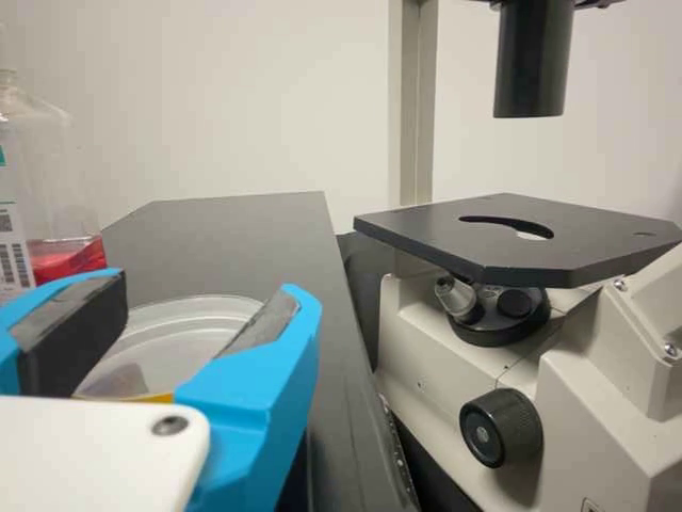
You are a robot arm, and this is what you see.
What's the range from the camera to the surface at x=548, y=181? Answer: roughly 914 mm
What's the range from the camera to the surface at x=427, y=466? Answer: roughly 354 mm
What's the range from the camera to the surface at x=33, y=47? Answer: roughly 896 mm
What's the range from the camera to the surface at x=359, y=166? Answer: roughly 972 mm
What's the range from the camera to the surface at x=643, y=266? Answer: roughly 279 mm
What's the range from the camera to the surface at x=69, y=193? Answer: roughly 293 mm
